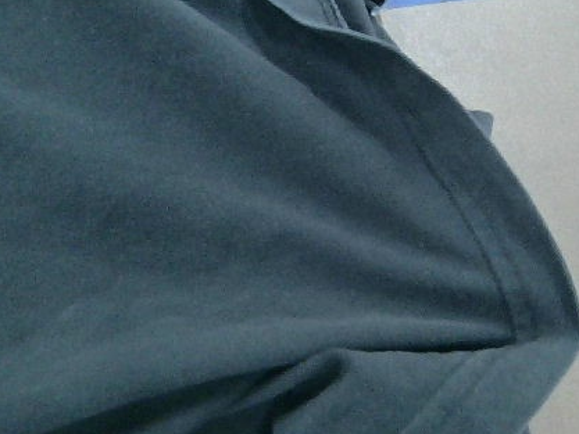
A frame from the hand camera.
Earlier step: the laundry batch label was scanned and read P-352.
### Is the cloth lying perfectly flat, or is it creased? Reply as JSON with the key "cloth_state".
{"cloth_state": "creased"}

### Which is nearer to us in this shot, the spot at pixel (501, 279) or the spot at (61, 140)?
The spot at pixel (501, 279)

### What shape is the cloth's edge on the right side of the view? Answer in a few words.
A long, smooth curve

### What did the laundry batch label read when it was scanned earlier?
P-352

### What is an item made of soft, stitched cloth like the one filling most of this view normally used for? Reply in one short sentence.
It looks like a garment, which is normally worn on the body.

